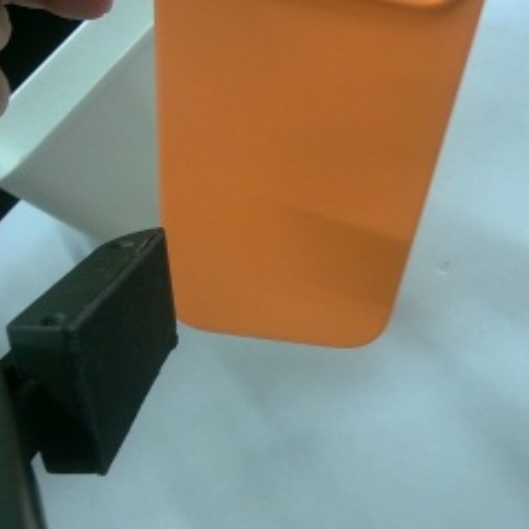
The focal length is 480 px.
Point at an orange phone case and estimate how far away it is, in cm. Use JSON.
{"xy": [309, 84], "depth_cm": 11.8}
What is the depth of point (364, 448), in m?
0.185
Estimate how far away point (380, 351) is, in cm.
20.3
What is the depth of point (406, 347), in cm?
19.8
